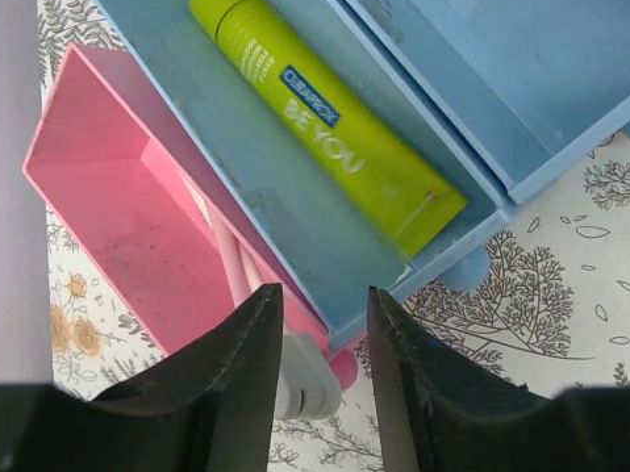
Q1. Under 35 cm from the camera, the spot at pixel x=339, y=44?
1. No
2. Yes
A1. 2.

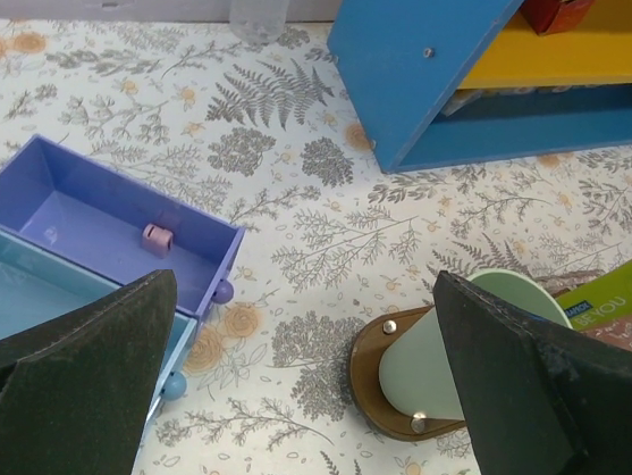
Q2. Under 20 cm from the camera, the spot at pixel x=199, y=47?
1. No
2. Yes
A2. 1.

